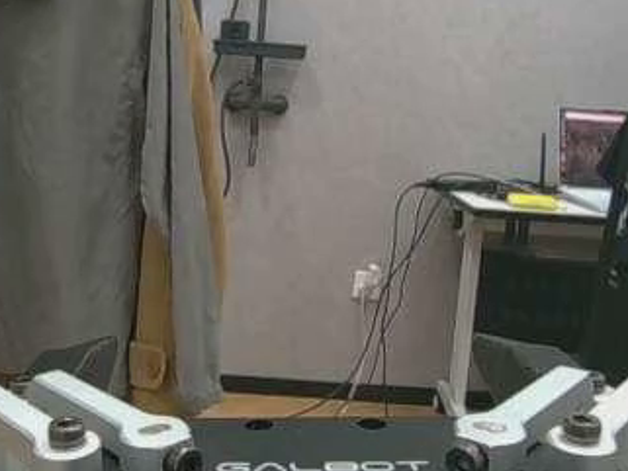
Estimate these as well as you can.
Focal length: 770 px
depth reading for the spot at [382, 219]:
8.1 ft
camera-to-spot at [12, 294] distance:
3.2 ft
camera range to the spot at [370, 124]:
7.9 ft
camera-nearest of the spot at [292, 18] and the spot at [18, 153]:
The spot at [18, 153]
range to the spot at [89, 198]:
3.1 ft
